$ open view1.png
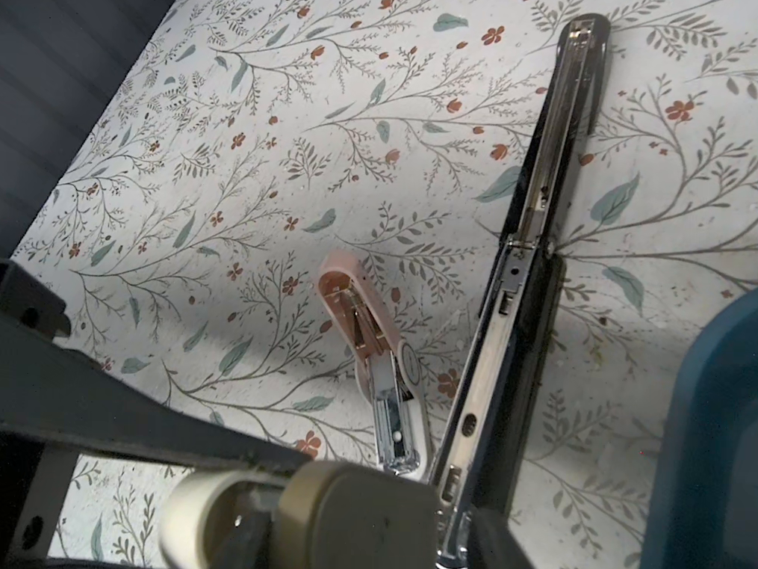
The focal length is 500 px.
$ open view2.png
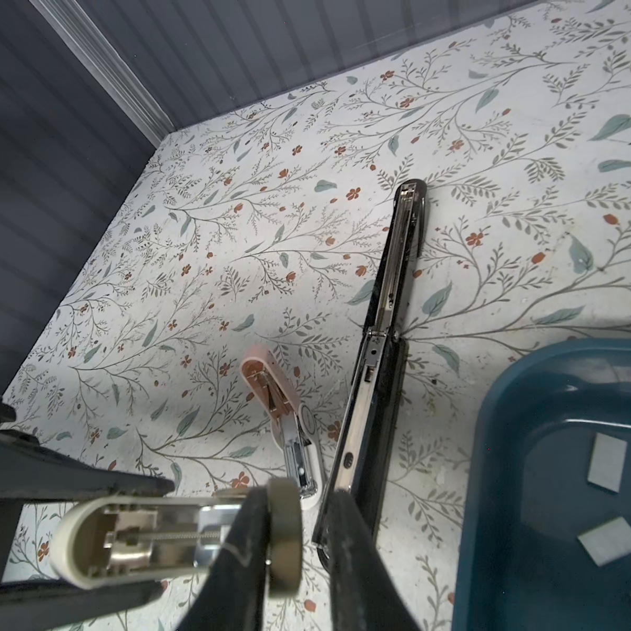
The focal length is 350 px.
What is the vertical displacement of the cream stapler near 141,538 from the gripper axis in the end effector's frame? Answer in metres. 0.014 down
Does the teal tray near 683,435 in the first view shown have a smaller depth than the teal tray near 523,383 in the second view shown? yes
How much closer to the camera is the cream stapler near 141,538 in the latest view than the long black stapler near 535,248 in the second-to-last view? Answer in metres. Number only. 0.140
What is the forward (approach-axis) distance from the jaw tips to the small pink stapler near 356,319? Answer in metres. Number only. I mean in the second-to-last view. 0.151
